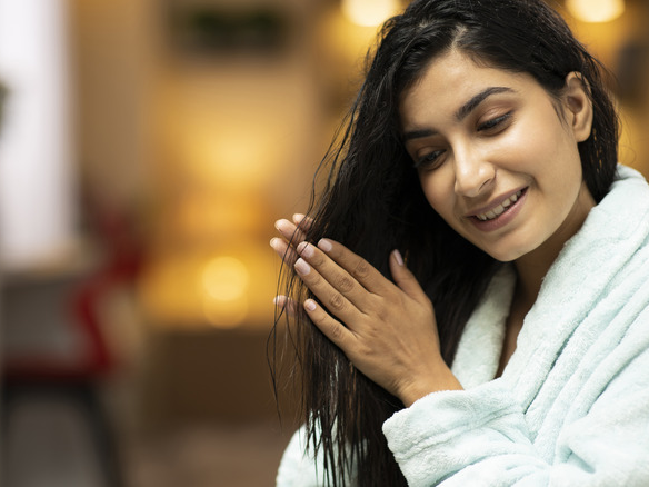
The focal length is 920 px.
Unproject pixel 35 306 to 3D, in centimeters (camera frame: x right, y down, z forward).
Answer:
(-114, 25, 359)

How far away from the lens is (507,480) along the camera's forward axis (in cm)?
91

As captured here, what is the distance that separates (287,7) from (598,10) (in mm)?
1944

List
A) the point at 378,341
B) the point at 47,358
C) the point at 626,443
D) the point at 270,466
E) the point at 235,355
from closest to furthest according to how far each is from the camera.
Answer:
the point at 626,443 < the point at 378,341 < the point at 47,358 < the point at 270,466 < the point at 235,355

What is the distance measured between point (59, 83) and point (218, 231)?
1.36 metres

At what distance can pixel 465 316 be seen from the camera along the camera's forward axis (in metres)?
1.18

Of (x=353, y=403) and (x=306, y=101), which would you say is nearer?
(x=353, y=403)

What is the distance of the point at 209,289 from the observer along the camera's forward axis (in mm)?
5490

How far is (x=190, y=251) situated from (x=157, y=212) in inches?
12.9

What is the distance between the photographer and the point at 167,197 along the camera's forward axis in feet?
18.5

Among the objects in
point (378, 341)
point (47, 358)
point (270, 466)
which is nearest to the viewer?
point (378, 341)

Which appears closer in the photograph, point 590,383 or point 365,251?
point 590,383

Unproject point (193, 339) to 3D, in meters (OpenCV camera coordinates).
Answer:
(-0.75, 0.55, 5.26)

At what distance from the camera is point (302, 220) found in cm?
107

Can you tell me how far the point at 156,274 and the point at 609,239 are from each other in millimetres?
4603

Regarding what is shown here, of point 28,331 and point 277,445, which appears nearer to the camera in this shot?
point 28,331

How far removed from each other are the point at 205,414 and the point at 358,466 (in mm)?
4339

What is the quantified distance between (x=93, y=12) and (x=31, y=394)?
9.79 feet

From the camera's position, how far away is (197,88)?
568 centimetres

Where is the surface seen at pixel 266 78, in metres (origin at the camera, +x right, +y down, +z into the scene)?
(-0.36, -1.03, 5.69)

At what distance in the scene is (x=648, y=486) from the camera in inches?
32.7

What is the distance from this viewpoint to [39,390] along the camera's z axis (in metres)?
2.98

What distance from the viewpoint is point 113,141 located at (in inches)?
210
